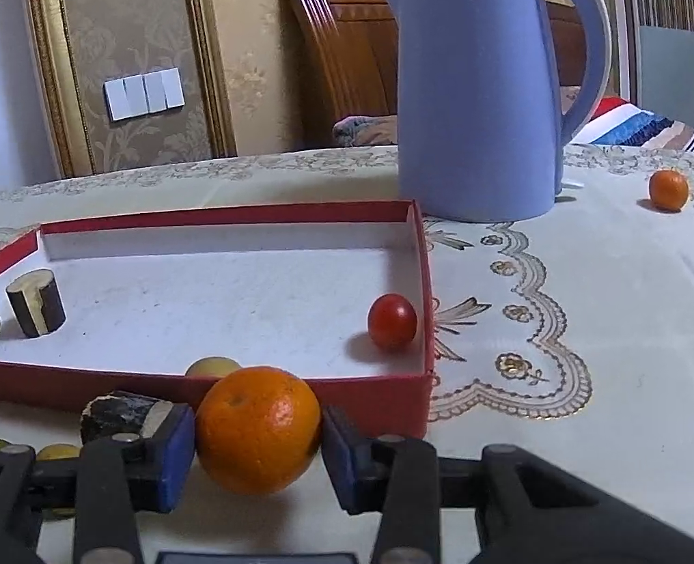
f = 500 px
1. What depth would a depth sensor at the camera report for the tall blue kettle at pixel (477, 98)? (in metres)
0.385m
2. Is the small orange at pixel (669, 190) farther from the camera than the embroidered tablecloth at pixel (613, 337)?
yes
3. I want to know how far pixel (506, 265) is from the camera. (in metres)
0.337m
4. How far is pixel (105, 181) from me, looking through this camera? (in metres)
0.661m
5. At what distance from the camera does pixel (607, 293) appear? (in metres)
0.297m
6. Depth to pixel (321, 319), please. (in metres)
0.287m
